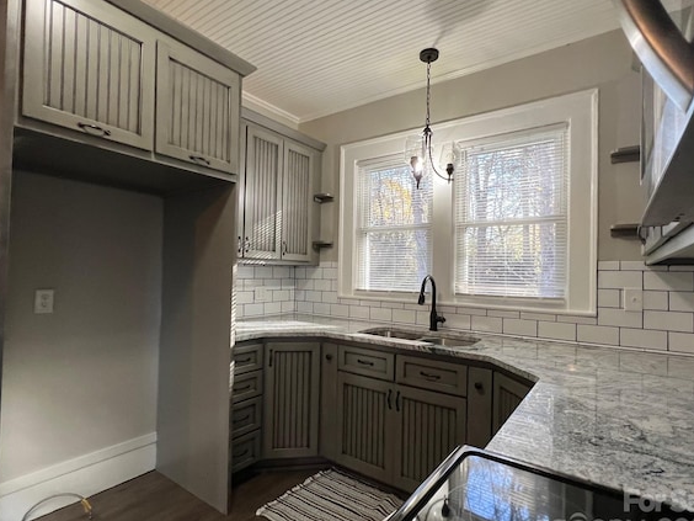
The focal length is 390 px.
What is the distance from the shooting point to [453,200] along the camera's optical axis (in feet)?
8.90

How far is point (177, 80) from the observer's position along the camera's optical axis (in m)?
1.82

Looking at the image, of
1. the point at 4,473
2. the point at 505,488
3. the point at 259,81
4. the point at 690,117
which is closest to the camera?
the point at 690,117

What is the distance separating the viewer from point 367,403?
233 centimetres

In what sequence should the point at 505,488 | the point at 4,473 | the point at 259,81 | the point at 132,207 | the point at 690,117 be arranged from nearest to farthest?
the point at 690,117 < the point at 505,488 < the point at 4,473 < the point at 132,207 < the point at 259,81

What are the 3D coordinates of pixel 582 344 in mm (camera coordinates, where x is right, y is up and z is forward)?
(1353, -481, 2189)

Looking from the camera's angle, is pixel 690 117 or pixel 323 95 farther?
pixel 323 95

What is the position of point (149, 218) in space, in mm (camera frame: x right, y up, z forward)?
(-1244, 262, 2490)

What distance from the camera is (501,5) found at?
2062 mm

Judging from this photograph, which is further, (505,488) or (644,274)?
(644,274)

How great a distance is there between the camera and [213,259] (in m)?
2.18

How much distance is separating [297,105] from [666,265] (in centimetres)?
285

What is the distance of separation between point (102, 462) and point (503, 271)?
268 centimetres

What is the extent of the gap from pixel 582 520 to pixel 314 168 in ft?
9.87

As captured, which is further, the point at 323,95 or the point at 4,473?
the point at 323,95

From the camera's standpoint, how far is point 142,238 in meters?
2.46

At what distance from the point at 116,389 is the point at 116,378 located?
0.07 metres

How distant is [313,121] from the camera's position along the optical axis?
11.6ft

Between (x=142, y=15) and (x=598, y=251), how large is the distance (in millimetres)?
2549

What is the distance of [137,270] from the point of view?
245cm

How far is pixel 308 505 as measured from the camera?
2104 mm

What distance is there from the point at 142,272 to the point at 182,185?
65 cm

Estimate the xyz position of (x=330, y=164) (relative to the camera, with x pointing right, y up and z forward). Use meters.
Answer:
(-0.14, 0.83, 3.37)
